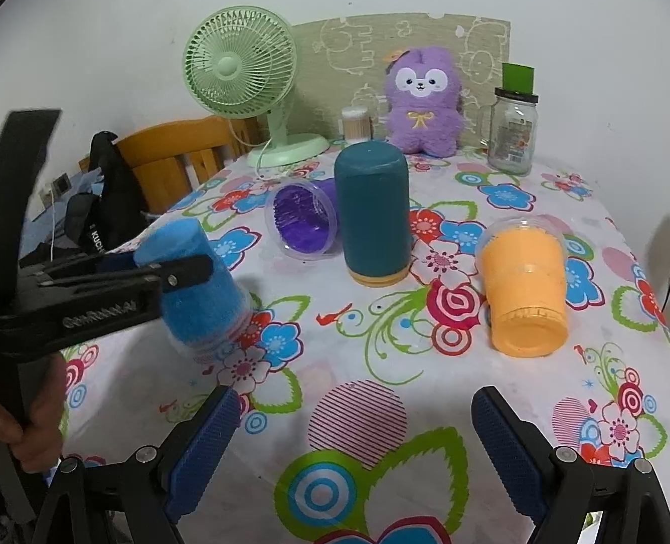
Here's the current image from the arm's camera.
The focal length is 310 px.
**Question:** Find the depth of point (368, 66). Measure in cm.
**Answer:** 52.9

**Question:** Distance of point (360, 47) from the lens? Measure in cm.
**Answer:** 50.6

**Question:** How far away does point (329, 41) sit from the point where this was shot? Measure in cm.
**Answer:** 51.4

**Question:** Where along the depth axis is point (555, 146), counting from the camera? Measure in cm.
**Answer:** 47.2

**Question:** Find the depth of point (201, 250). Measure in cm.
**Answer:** 18.5

